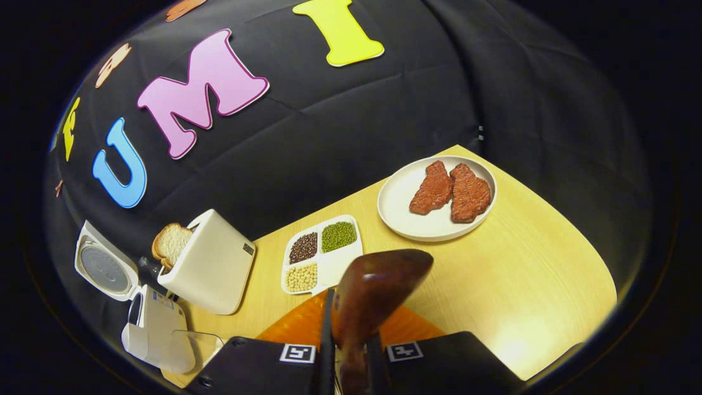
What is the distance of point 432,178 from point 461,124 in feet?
1.293

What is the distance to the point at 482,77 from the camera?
1.416ft

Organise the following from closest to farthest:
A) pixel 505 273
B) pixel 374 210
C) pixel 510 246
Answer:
pixel 505 273
pixel 510 246
pixel 374 210

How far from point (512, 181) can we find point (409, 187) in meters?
0.194

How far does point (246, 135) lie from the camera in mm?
441

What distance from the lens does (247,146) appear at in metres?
0.455

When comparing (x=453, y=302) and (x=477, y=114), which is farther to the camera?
(x=477, y=114)

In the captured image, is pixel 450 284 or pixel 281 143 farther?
pixel 281 143

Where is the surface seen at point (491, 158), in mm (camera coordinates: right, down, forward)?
(531, -171, 624)

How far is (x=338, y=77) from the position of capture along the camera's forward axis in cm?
41.7

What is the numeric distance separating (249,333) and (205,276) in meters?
0.142

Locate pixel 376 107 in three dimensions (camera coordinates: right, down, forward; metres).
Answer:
(0.067, -0.266, 0.479)

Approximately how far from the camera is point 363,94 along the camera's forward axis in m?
0.454

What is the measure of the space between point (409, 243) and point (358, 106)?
39.1 centimetres

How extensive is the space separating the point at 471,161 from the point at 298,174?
16.37 inches

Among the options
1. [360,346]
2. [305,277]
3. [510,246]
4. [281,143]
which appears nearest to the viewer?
[360,346]

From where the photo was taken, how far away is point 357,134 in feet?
1.668

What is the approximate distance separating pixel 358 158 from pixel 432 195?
0.946 feet

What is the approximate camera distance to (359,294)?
57 mm

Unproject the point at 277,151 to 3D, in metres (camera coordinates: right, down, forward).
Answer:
(-0.186, -0.135, 0.482)

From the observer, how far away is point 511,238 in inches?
7.82

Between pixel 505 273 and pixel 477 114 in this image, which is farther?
pixel 477 114

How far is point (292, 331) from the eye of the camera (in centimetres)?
7.9
